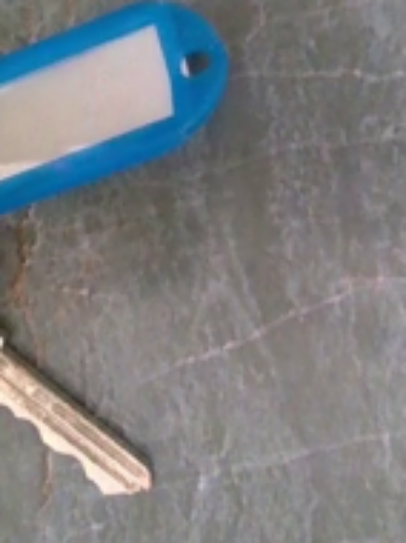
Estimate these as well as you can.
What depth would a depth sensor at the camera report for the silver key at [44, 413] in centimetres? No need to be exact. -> 10
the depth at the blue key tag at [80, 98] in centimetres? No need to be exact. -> 9
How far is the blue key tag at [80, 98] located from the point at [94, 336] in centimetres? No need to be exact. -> 3
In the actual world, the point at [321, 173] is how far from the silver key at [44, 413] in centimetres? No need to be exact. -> 5
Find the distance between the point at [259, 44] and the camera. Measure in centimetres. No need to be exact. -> 9
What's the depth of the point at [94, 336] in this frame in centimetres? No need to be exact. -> 10
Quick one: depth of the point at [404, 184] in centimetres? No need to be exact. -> 9
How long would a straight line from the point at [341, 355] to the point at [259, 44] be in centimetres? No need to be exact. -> 4
